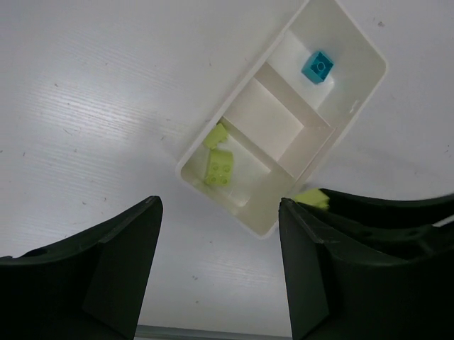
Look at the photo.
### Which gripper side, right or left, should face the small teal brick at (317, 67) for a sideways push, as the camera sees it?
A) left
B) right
B

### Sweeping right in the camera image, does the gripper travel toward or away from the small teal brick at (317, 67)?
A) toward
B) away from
A

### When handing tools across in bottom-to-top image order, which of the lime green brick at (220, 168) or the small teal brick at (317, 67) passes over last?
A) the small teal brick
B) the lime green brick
A

